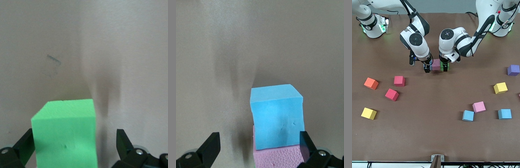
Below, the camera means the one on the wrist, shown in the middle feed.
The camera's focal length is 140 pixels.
(1) Which is the far one, the point at (213, 77) or the pink block at (278, 159)? Format: JSON
Solution: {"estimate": "point at (213, 77)"}
(2) What's the camera depth reading for the light blue block at (277, 116)? I need it in inches. Format: JSON
Solution: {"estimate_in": 5.5}
(3) please estimate depth for the point at (266, 14)
I need it in inches. Format: JSON
Solution: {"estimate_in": 7.0}
(4) how far away is the light blue block at (277, 116) from the pink block at (278, 159)
I need it in inches. Format: JSON
Solution: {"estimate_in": 1.9}
(5) Estimate, in the real 3D scene, the distance from the point at (336, 34) to the point at (325, 156). I need it in inches. Format: JSON
Solution: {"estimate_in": 6.3}
